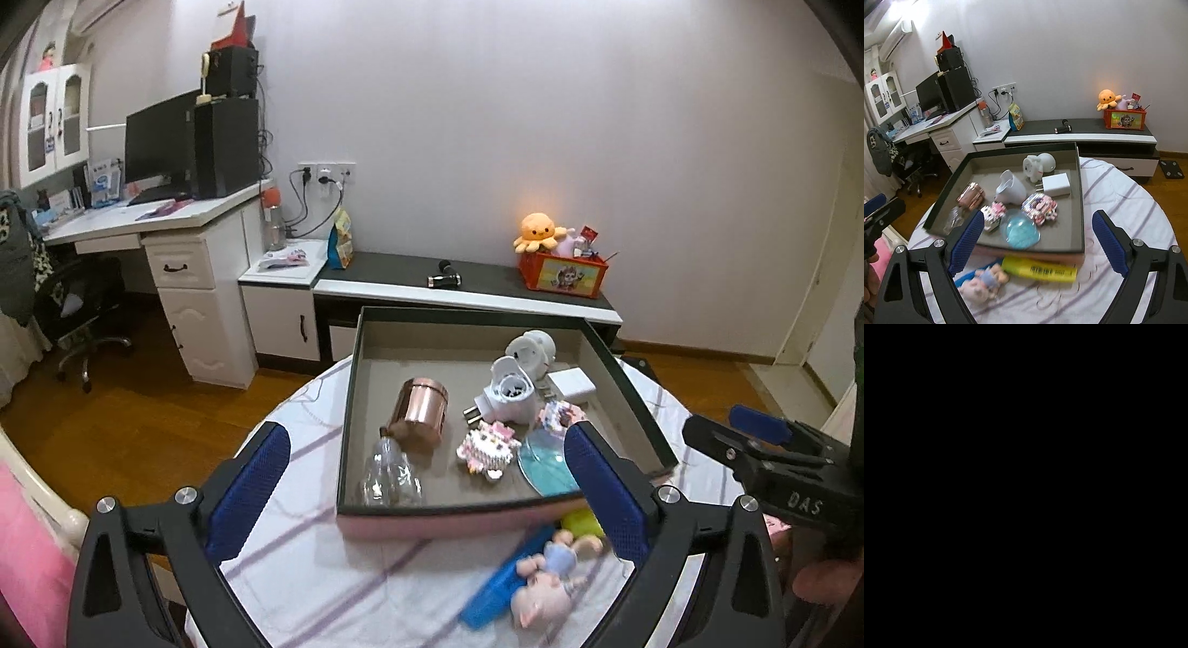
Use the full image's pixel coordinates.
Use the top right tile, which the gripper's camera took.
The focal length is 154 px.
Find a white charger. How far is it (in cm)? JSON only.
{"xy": [1056, 185], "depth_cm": 27.8}
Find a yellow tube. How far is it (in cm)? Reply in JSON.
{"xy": [1040, 270], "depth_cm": 16.9}
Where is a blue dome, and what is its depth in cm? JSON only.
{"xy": [1020, 231], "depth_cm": 23.6}
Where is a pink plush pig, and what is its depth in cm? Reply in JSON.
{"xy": [980, 284], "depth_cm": 15.6}
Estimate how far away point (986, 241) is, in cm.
23.8
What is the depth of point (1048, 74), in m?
1.068
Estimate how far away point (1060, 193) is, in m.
0.282
